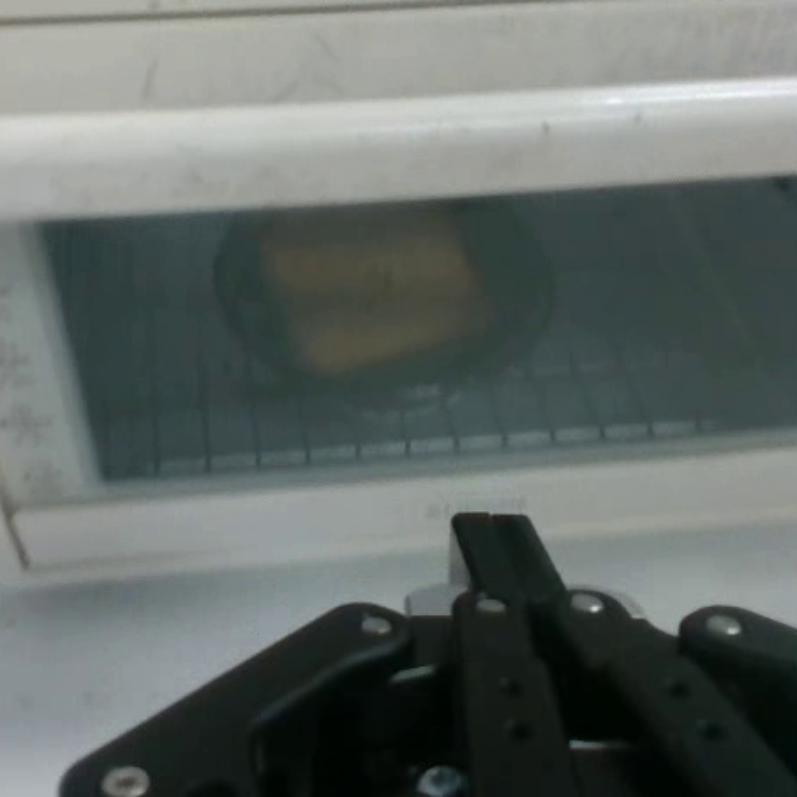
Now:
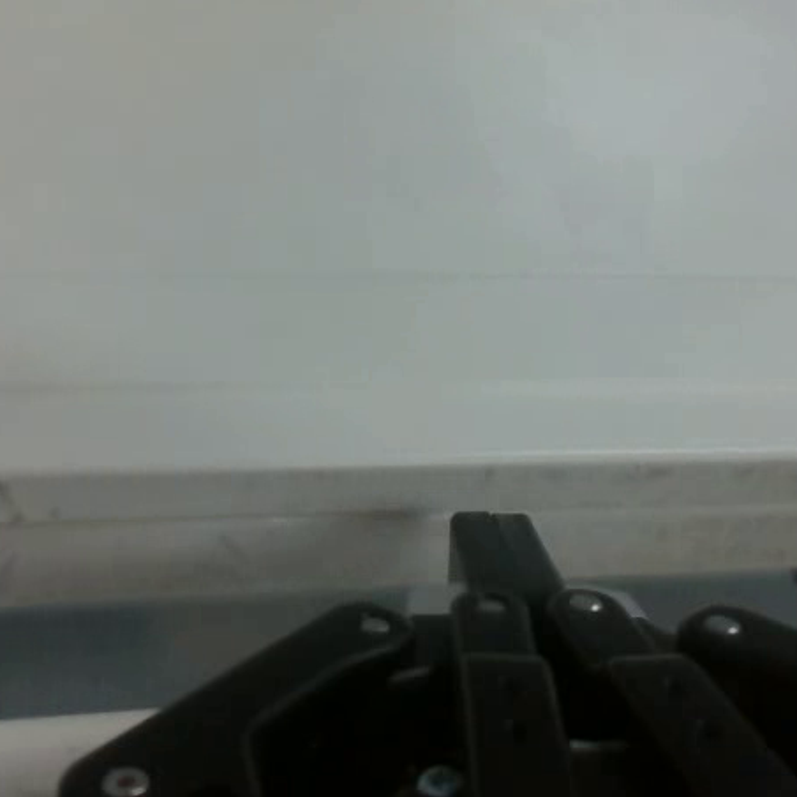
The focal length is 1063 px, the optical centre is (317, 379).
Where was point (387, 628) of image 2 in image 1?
on the gripper
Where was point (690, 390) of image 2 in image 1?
out of view
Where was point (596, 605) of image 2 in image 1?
on the gripper
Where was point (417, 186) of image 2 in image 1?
out of view
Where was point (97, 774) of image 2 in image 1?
on the gripper
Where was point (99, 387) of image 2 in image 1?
out of view
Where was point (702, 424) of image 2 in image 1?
out of view
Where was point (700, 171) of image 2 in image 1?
out of view
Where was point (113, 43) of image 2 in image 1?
out of view
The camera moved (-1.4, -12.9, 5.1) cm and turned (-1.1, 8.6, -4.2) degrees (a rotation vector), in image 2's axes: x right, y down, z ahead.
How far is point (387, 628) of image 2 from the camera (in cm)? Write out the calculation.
Same point in image 1: it moves with the camera, so can't triangulate
Depth ≈ 13.4 cm
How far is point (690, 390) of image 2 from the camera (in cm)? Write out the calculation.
Same point in image 1: out of view, so can't triangulate
Depth ≈ 24.4 cm
